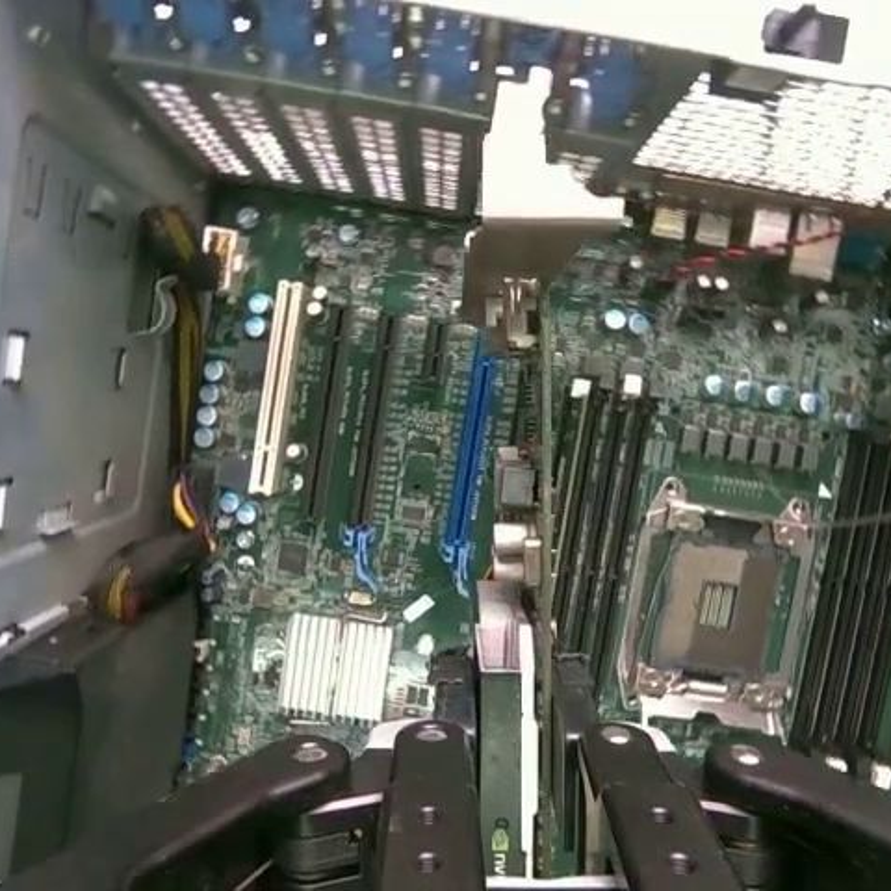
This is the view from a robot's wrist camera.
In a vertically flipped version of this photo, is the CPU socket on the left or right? right
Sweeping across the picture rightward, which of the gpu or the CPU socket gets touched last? the CPU socket
